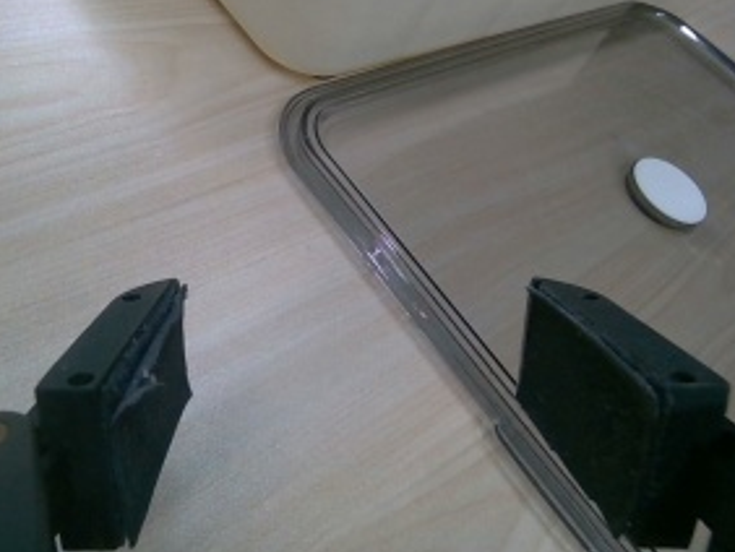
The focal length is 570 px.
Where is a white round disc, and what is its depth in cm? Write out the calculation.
Pixel: (665, 191)
Opposite edges: (636, 163), (695, 222)
Size in the image = √((695 − 636)² + (222 − 163)²) = 83 px
Actual size ≈ 3.5 cm
Depth = focal length × actual size ÷ size in the image = 570 × 3.5 ÷ 83 = 24.0 cm
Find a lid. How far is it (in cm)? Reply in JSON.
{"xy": [467, 152], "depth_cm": 22.5}
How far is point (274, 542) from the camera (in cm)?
13.2
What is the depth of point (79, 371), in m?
0.070
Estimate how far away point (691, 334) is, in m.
0.211
